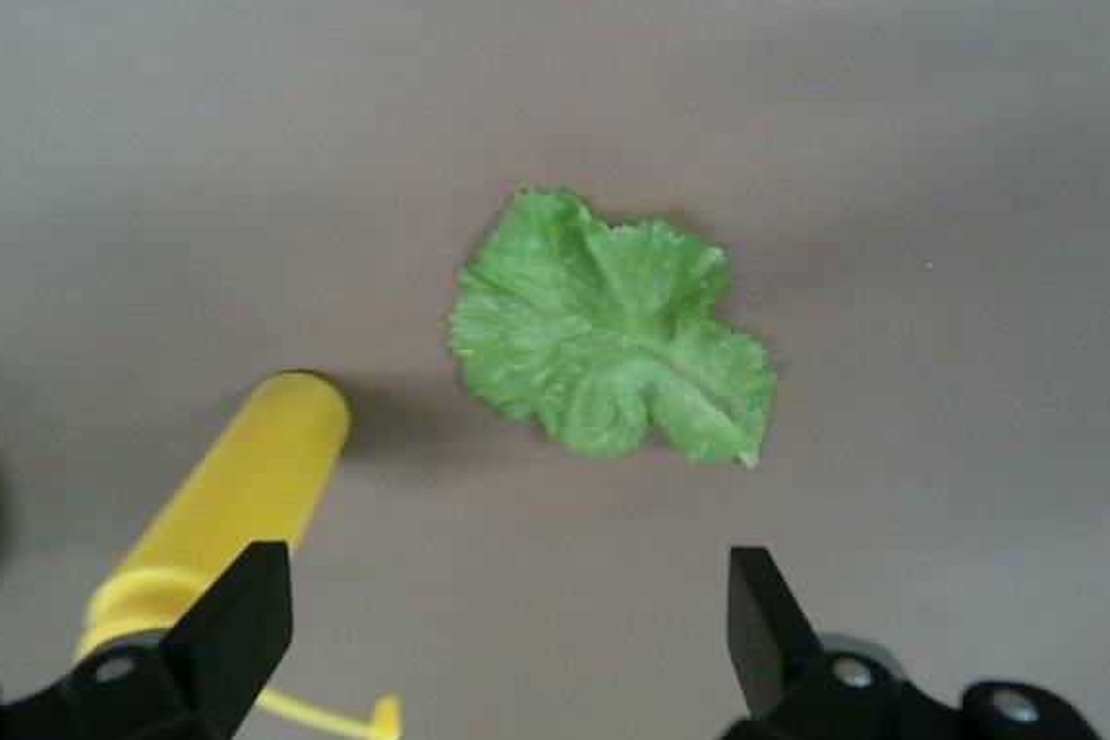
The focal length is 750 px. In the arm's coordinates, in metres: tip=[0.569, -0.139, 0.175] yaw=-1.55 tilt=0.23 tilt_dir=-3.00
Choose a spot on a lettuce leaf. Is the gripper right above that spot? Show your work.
Lettuce leaf: at (584, 335)
Where the gripper would land: (524, 300)
Gap right in the picture: about 0.026 m
Gap up in the picture: about -0.019 m
Picture right, in the arm's axes = (cos(yaw), sin(yaw)) = (cos(-1.55), sin(-1.55)) = (0.021, -1.000)
Picture up, in the arm's axes = (-sin(yaw), cos(yaw)) = (1.000, 0.021)
Move = gap right * picture right + gap up * picture up = 0.026 * (0.021, -1.000) + (-0.019) * (1.000, 0.021) = (-0.018, -0.026) m
Target = tip + move = (0.569, -0.139) + (-0.018, -0.026) = (0.551, -0.165) m
Distance to move = sqrt((-0.018)^2 + (-0.026)^2) = 0.032 m
Lined up (within 0.02 m)? 0.032 >= 0.02, so no
